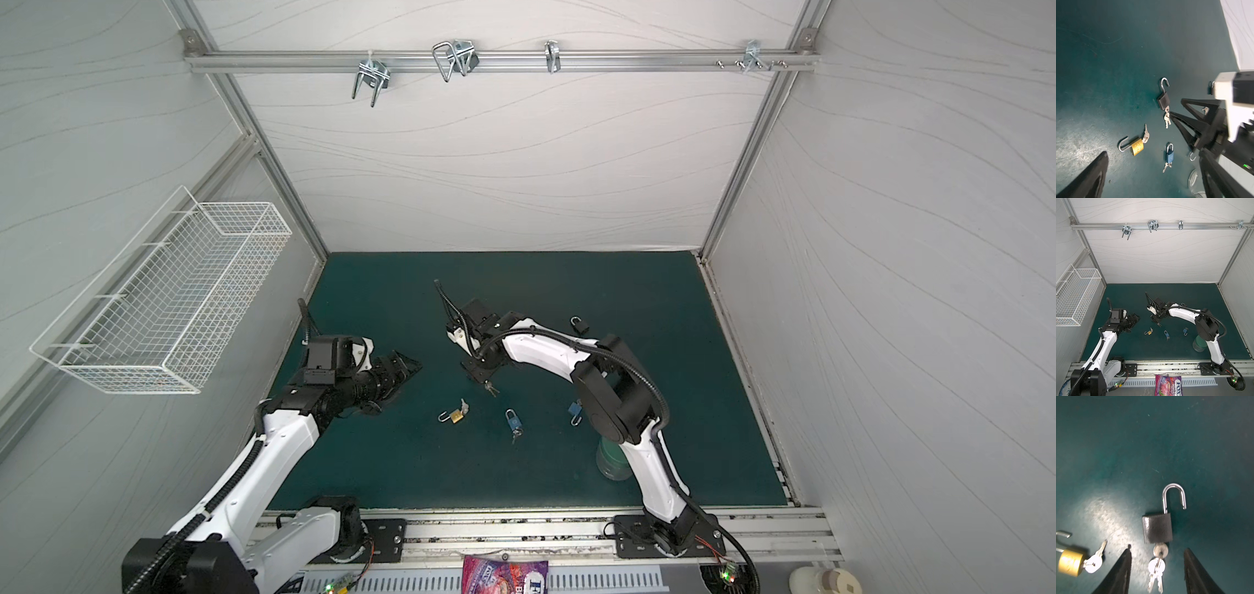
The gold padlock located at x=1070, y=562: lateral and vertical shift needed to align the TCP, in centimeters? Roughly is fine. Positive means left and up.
(+10, -4)
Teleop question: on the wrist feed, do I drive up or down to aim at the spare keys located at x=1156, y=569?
down
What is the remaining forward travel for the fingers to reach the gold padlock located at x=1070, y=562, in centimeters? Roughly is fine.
2
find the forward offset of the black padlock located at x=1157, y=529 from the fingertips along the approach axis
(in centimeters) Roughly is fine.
3
